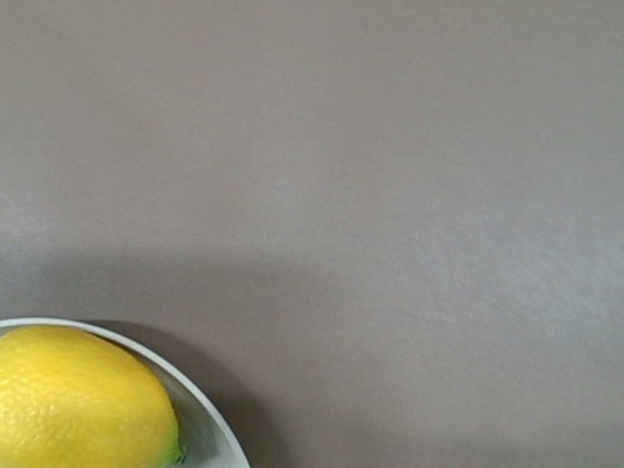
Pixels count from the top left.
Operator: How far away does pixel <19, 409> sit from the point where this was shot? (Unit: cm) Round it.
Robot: 21 centimetres.
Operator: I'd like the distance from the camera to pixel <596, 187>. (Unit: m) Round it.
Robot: 0.28 metres.
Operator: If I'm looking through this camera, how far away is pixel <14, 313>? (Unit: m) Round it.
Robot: 0.28 metres.
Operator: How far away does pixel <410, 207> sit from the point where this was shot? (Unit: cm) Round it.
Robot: 28 centimetres.
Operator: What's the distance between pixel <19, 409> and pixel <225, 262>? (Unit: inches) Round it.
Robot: 4 inches.
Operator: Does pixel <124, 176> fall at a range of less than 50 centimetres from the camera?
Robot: Yep.
